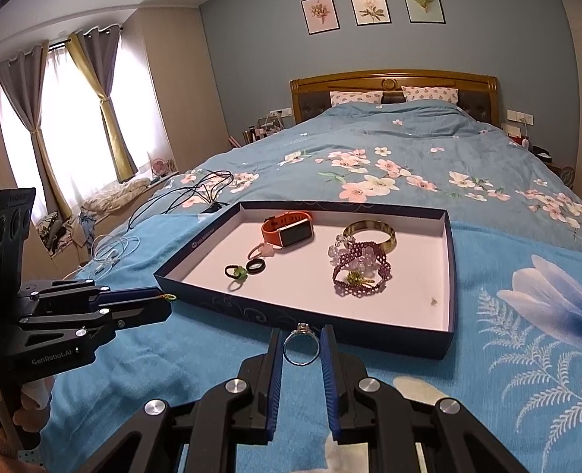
What depth would a depth sensor at the camera report for the point at x=267, y=83, in inches? Digits only.
93.8

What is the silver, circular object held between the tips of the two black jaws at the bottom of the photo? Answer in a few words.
A ring

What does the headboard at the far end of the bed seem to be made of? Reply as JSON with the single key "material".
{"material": "wood"}

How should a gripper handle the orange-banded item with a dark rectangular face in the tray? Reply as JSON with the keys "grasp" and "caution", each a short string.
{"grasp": "close gently on the orange band", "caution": "avoid pressing or scratching the dark face"}

